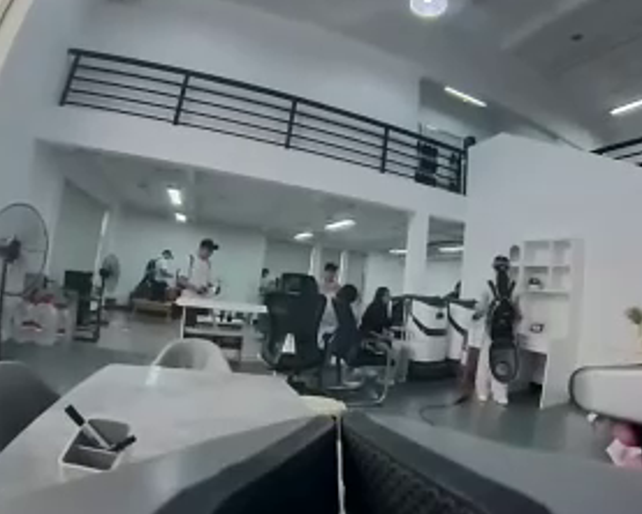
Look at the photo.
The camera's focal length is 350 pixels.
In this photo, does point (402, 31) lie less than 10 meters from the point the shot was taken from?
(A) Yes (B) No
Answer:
A
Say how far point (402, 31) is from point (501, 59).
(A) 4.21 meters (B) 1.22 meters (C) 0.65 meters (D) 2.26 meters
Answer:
D
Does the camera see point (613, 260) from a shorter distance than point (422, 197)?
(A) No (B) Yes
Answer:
B
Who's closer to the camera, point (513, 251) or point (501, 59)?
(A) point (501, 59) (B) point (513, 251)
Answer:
B
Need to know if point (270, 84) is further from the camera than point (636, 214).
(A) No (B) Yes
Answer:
B
